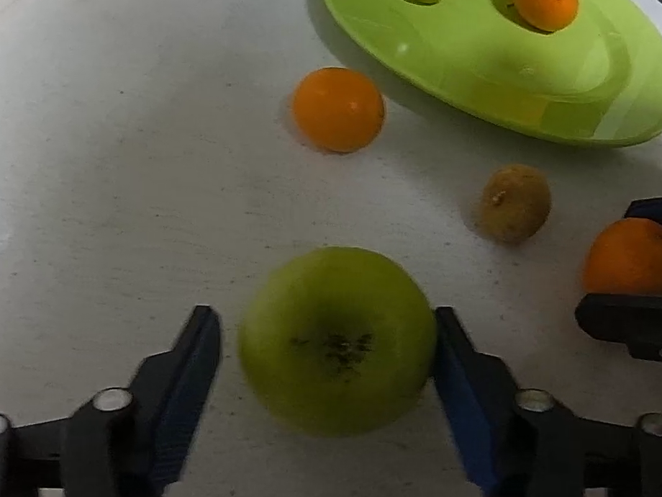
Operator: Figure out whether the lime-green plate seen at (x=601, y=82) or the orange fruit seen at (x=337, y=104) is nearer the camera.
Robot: the orange fruit
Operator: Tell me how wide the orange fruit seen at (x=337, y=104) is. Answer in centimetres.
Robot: 3.5 centimetres
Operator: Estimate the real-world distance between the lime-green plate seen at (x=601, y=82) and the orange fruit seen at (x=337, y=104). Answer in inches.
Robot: 6.1 inches
